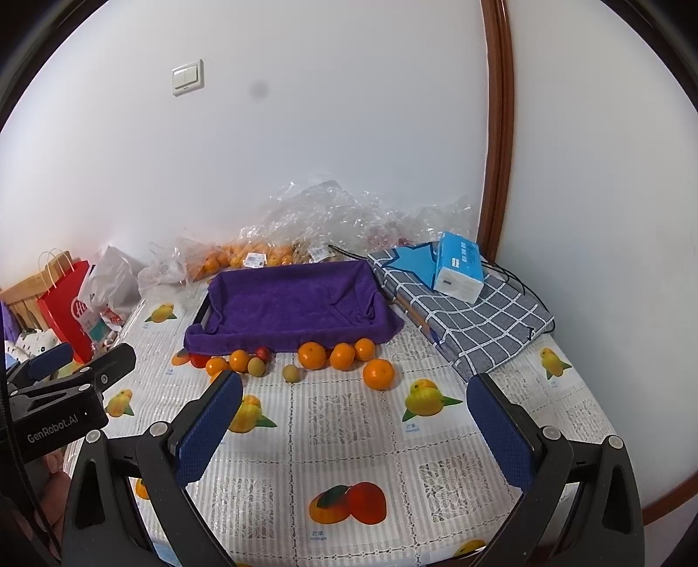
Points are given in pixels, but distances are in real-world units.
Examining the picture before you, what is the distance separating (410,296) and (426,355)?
10.2 cm

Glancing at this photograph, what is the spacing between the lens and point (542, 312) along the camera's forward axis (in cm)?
41.2

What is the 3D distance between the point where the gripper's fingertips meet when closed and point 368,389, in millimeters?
245

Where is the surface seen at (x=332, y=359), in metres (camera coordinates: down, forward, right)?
(0.087, 0.370, -0.029)

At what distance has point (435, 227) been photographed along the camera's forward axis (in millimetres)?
668

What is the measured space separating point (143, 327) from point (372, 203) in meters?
0.617

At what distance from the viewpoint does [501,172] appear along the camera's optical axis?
0.596 metres

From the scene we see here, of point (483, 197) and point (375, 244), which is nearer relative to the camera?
point (375, 244)

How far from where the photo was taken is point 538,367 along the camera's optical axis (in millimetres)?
353

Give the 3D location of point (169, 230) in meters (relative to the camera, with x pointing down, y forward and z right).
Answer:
(-0.195, 0.630, -0.534)

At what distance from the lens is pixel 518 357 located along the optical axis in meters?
0.380

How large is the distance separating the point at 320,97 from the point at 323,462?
0.705m

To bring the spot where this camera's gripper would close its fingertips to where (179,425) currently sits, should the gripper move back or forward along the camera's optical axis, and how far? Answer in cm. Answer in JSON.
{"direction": "back", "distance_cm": 6.2}

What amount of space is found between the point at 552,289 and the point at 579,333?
127 mm

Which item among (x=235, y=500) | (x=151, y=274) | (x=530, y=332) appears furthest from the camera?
(x=151, y=274)

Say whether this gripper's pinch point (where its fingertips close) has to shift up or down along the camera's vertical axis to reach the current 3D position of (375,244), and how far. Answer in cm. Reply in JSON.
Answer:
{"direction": "up", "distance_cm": 16.1}

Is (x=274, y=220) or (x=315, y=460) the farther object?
(x=274, y=220)

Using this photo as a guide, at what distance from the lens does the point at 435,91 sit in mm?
510

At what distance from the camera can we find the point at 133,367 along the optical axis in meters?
0.125

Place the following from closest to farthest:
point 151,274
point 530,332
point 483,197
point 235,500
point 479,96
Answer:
point 235,500 → point 530,332 → point 151,274 → point 479,96 → point 483,197

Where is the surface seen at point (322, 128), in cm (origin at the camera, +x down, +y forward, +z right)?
(-40.6, 55.2, -7.4)

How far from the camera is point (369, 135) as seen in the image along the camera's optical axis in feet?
1.879

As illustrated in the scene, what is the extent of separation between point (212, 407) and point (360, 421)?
264 mm

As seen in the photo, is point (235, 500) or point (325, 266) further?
point (325, 266)

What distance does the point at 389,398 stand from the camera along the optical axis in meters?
0.342

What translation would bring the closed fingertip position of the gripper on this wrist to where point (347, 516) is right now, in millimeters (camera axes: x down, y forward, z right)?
(193, 84, -8)

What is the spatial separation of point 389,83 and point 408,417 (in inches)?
27.26
